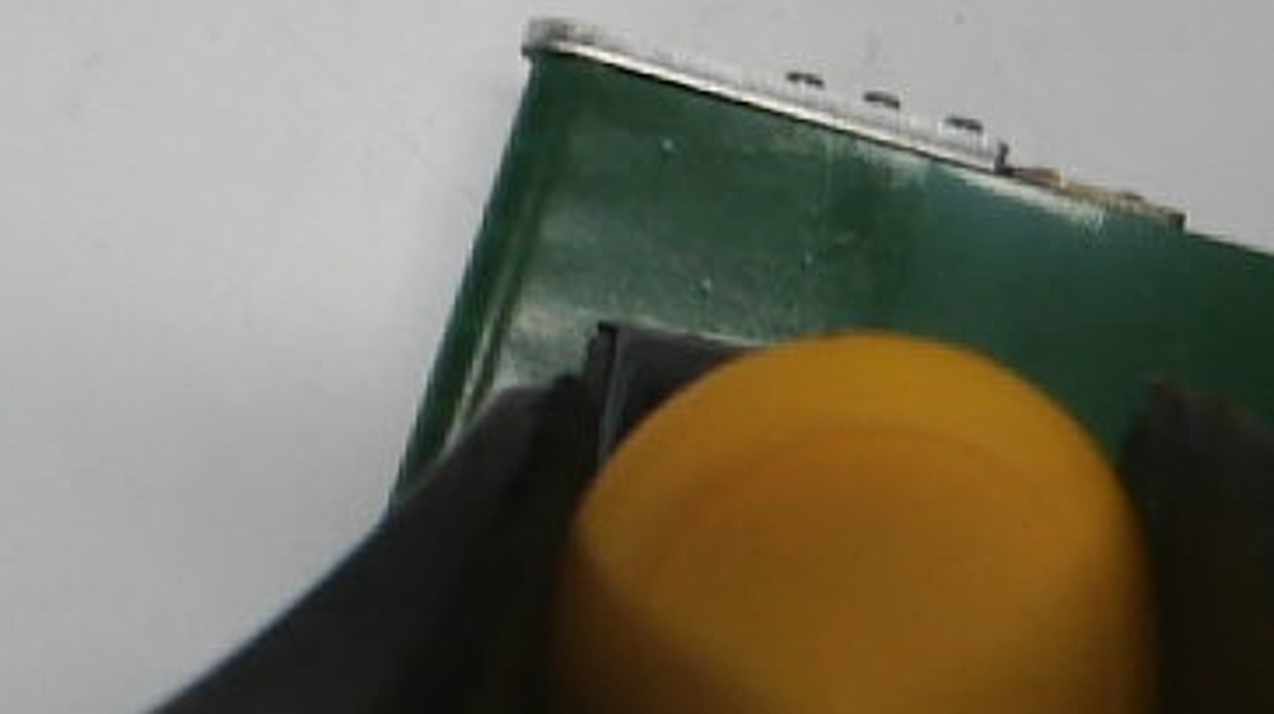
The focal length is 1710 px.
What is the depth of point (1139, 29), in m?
0.365
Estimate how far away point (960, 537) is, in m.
0.107
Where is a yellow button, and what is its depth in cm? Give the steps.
Position in the image: (859, 666)
Opposite edges: (558, 680), (1153, 656)
Apparent span = √((1153 − 558)² + (680 − 656)²) = 595 px
Actual span ≈ 3.8 cm
Depth = focal length × actual span / apparent span = 1710 × 3.8 / 595 = 10.9 cm
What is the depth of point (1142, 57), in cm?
36.4
